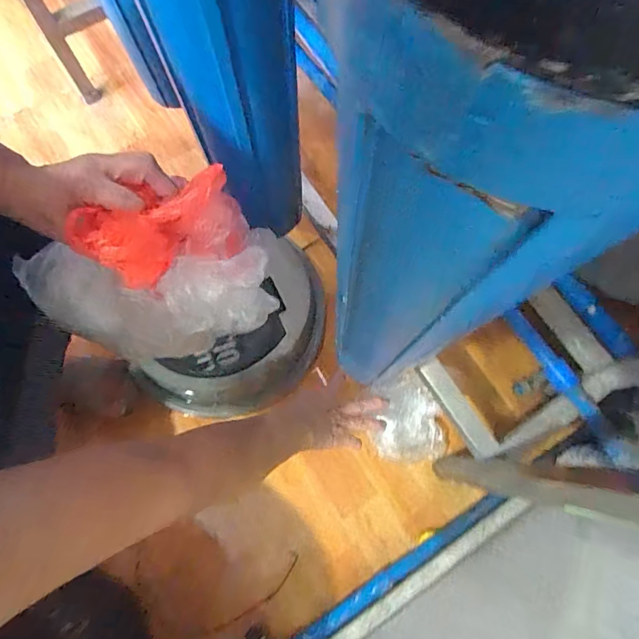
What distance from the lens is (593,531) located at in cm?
54.3

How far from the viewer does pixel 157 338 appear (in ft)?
1.47

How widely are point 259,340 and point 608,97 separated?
0.70 m

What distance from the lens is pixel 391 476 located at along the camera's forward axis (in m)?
0.83

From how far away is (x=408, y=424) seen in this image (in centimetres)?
78.2

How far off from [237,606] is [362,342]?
62.2 centimetres

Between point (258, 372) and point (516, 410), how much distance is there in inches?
19.16

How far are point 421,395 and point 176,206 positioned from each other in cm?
55.6

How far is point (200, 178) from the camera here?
14.31 inches

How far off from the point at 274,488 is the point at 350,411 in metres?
0.28

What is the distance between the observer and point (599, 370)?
0.68 metres

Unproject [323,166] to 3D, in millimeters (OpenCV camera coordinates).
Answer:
(9, -354, 1042)

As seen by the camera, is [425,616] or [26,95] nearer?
[425,616]

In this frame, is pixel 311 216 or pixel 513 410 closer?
pixel 311 216

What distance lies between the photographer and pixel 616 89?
0.199 feet

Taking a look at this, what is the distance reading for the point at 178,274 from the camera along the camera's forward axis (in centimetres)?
37.7

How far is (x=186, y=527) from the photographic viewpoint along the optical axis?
81.7cm

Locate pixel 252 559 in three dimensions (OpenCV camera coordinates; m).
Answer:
(-0.117, 0.419, 0.784)

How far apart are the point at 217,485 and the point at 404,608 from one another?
377mm

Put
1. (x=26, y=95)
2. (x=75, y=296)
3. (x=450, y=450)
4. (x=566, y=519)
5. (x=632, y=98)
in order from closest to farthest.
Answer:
1. (x=632, y=98)
2. (x=75, y=296)
3. (x=566, y=519)
4. (x=450, y=450)
5. (x=26, y=95)

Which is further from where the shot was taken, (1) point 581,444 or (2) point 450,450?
(2) point 450,450

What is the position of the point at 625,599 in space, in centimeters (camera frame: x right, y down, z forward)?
(28.0, 25.7, 41.3)

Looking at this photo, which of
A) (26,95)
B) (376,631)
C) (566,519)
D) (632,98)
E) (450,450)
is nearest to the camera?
(632,98)
